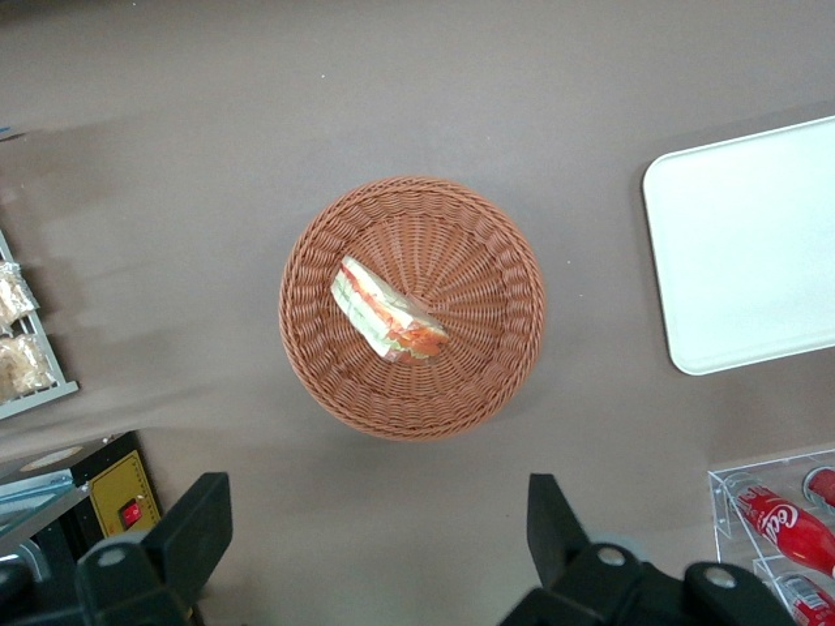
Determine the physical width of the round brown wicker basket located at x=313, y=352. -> approx. 29 cm
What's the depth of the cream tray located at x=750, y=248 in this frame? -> approx. 59 cm
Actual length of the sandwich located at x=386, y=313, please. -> approx. 14 cm
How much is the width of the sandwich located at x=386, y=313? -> approx. 6 cm
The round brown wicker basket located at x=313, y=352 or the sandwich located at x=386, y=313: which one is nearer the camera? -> the sandwich
